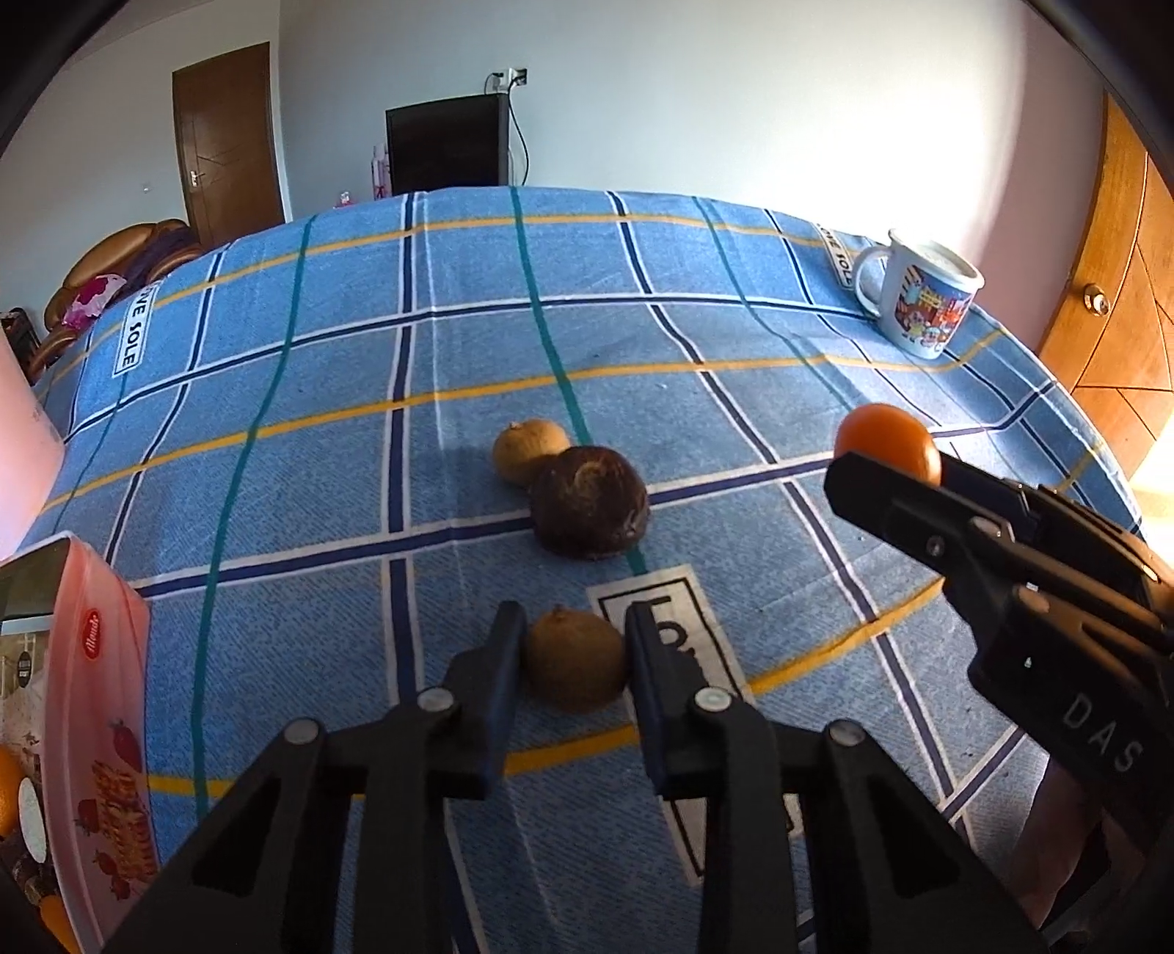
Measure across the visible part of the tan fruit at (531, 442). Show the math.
True size ≈ 2.7 cm
Edge pixels: (499, 475), (553, 421)
Apparent size = √((553 − 499)² + (475 − 421)²) = 76 px
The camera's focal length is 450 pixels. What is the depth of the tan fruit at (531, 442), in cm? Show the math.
Distance from the camera = focal length × true size / apparent size = 450 × 2.7 / 76 = 16.0 cm
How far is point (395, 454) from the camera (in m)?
0.171
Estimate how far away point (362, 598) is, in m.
0.129
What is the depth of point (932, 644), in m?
0.126
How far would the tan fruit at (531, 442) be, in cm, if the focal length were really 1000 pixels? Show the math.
Distance from the camera = focal length × true size / apparent size = 1000 × 2.7 / 76 = 35.5 cm
